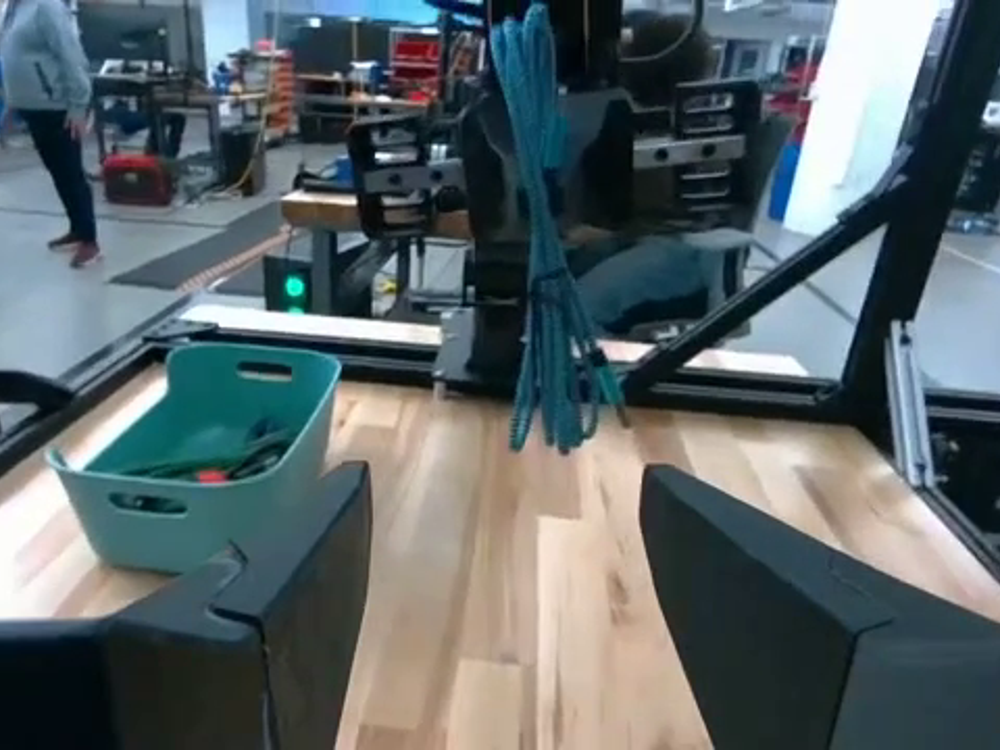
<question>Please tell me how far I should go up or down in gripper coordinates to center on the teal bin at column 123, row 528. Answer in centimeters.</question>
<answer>16.3 cm down</answer>
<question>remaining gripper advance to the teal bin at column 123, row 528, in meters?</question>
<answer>0.247 m</answer>
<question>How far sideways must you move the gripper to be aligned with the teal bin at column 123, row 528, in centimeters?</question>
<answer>21.2 cm to the left</answer>
